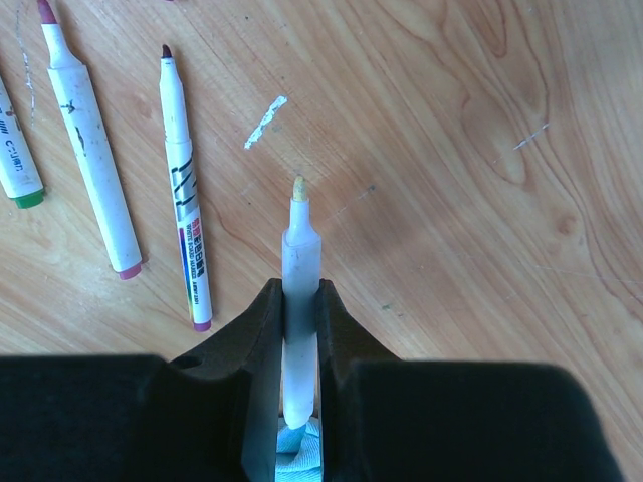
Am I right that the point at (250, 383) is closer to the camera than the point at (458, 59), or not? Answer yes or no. Yes.
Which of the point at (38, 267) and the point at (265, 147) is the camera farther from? The point at (38, 267) is more distant.
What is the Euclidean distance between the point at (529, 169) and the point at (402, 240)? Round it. Close to 6 cm.
